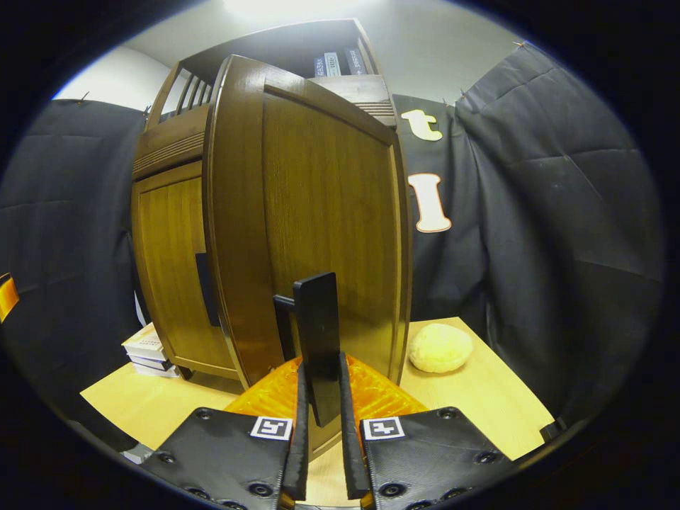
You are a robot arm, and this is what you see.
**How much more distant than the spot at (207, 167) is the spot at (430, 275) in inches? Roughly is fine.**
40 in.

